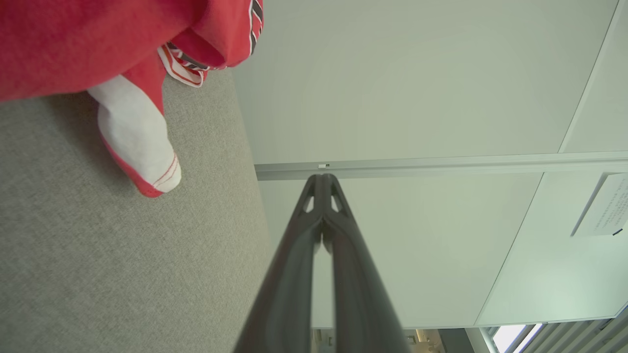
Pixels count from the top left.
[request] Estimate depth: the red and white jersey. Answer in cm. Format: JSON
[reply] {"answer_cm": 10.0}
